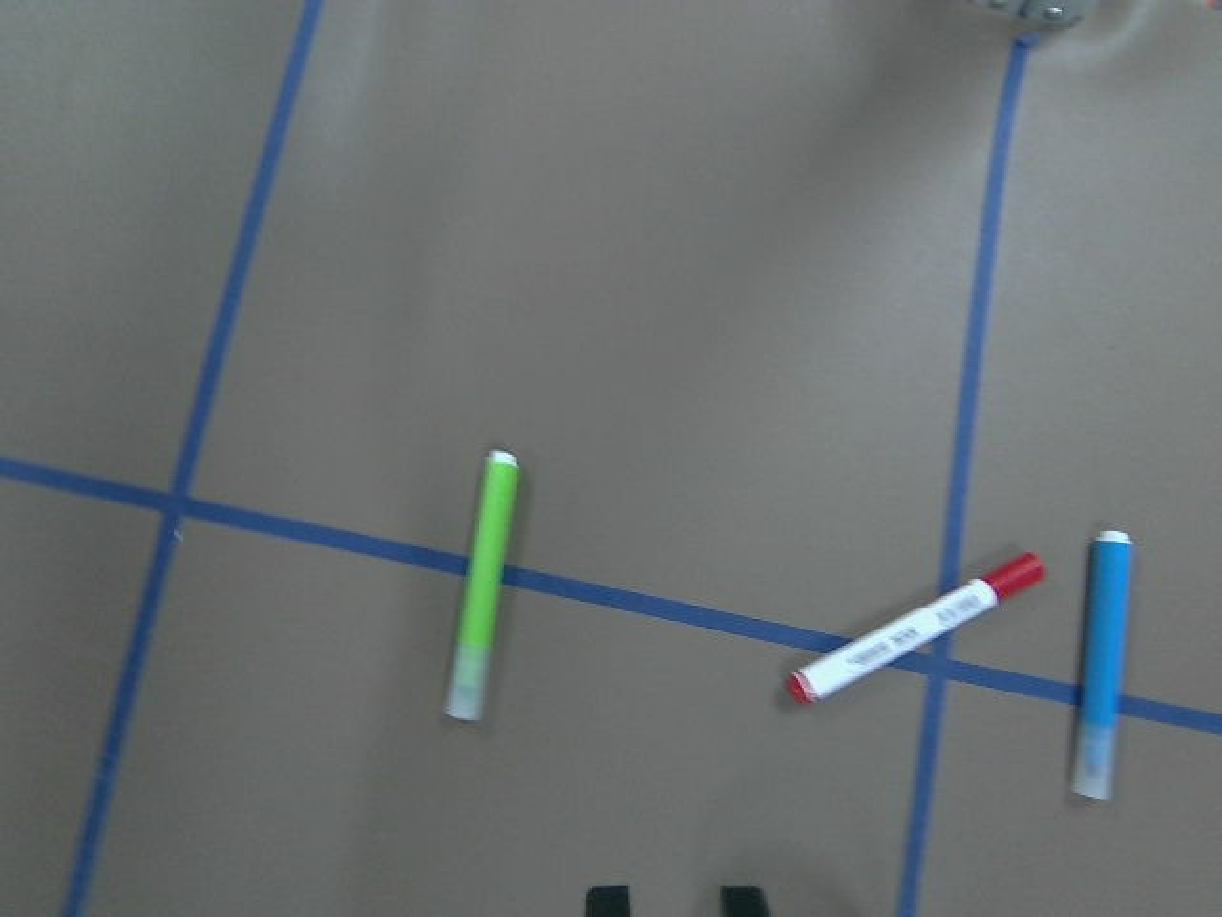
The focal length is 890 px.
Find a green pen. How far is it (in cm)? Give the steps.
Position in the image: (485, 568)
Edge pixels: (462, 720), (503, 452)
Size in the image = sqrt((503 - 462)**2 + (720 - 452)**2) = 271 px
True size ~ 13.4 cm
Distance from the camera = focal length * true size / size in the image = 890 * 13.4 / 271 = 44.0 cm
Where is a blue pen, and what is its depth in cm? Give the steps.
Position in the image: (1114, 545)
Edge pixels: (1090, 794), (1115, 532)
Size in the image = sqrt((1115 - 1090)**2 + (794 - 532)**2) = 263 px
True size ~ 13.2 cm
Distance from the camera = focal length * true size / size in the image = 890 * 13.2 / 263 = 44.7 cm
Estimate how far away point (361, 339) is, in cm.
47.0
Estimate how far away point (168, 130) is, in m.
0.487
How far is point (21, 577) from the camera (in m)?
0.445
